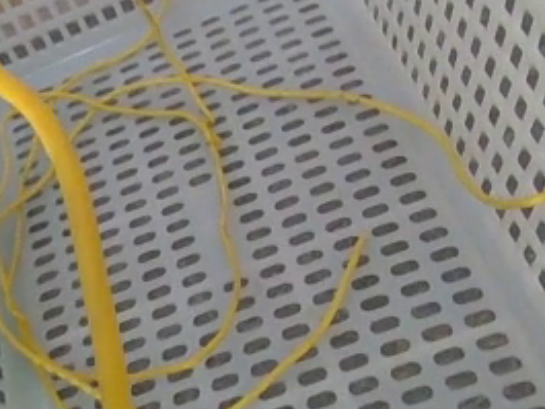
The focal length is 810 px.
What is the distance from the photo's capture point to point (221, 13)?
416 millimetres

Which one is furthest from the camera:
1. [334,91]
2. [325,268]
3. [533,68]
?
[334,91]

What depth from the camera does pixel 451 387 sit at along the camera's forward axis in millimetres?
295

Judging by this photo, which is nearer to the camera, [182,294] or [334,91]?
[182,294]

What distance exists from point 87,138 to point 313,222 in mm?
125

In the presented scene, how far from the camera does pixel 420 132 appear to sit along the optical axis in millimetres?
346

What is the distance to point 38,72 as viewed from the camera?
1.375 ft

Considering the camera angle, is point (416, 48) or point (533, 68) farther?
point (416, 48)

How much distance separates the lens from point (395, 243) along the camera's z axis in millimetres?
327

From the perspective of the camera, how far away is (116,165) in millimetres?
378

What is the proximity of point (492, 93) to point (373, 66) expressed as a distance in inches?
3.45

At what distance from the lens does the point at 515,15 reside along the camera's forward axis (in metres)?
0.269

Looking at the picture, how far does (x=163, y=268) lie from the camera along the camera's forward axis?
13.41 inches

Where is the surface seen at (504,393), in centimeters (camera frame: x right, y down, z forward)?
(7.8, 6.4, 29.1)

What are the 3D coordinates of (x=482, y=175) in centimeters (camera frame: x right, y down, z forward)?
(7.6, -1.1, 31.4)

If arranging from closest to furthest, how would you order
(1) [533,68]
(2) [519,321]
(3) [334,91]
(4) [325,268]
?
(1) [533,68]
(2) [519,321]
(4) [325,268]
(3) [334,91]

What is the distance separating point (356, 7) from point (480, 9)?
0.107m

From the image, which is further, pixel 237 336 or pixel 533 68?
pixel 237 336

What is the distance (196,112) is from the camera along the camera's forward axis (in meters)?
0.383

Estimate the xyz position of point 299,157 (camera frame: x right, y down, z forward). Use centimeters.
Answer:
(1.1, -2.1, 35.9)

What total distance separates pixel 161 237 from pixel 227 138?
0.057 meters

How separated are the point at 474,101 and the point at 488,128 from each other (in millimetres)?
12

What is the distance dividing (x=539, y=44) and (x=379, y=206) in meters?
0.099
